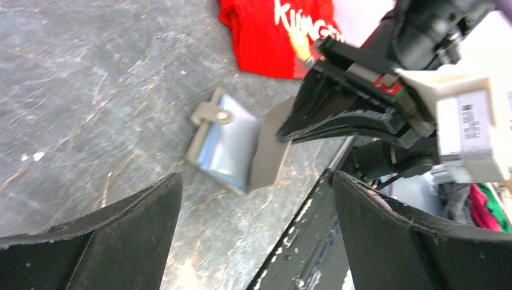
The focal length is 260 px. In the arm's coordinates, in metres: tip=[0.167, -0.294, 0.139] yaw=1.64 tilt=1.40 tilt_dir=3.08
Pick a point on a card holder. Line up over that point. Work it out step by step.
Card holder: pixel (237, 152)
Spot straight below the gripper: (172, 217)
Gap right in the image ≈ 0.055 m
Gap up in the image ≈ 0.073 m
Image right, in the arm's axes = (cos(yaw), sin(yaw)) = (cos(1.64), sin(1.64)) = (-0.069, 0.998)
Image up, in the arm's axes = (-sin(yaw), cos(yaw)) = (-0.998, -0.069)
Move = gap right · image right + gap up · image up = 0.055 · (-0.069, 0.998) + 0.073 · (-0.998, -0.069) = (-0.077, 0.050) m
Target = tip + move = (0.167, -0.294) + (-0.077, 0.050) = (0.090, -0.244) m
Length of the move = √((-0.077)² + 0.050²) = 0.092 m
Lined up before moving (within 0.02 m)? 0.092 ≥ 0.02, so no
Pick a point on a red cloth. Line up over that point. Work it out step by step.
Red cloth: pixel (260, 20)
Spot straight below the gripper: (172, 217)
Gap right in the image ≈ 0.085 m
Gap up in the image ≈ 0.308 m
Image right, in the arm's axes = (cos(yaw), sin(yaw)) = (cos(1.64), sin(1.64)) = (-0.069, 0.998)
Image up, in the arm's axes = (-sin(yaw), cos(yaw)) = (-0.998, -0.069)
Move = gap right · image right + gap up · image up = 0.085 · (-0.069, 0.998) + 0.308 · (-0.998, -0.069) = (-0.313, 0.064) m
Target = tip + move = (0.167, -0.294) + (-0.313, 0.064) = (-0.146, -0.230) m
Length of the move = √((-0.313)² + 0.064²) = 0.319 m
Lined up before moving (within 0.02 m)? 0.319 ≥ 0.02, so no
